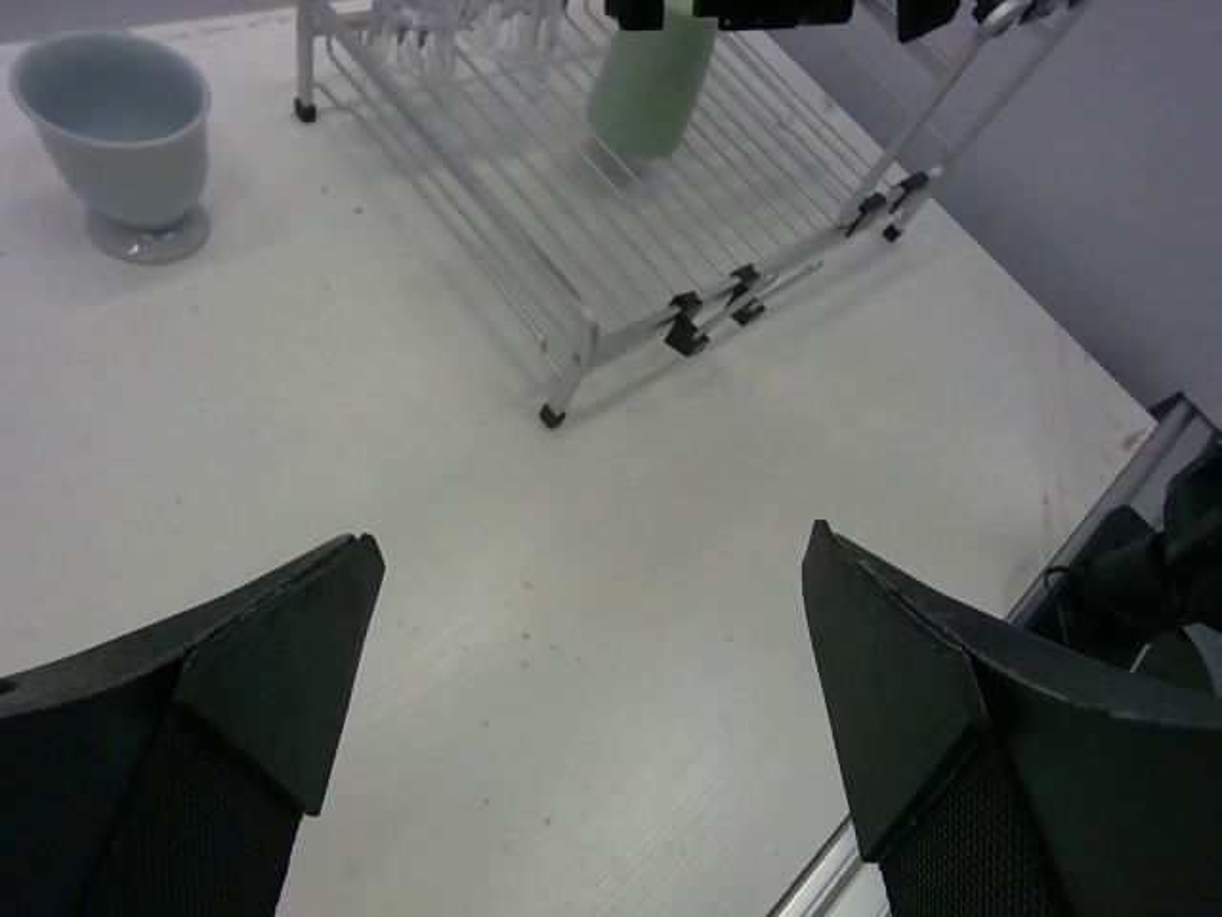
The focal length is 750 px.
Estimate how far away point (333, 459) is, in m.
0.42
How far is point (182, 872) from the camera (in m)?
0.09
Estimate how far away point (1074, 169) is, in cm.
70.2
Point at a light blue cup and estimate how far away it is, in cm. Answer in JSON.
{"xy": [117, 104], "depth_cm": 40.7}
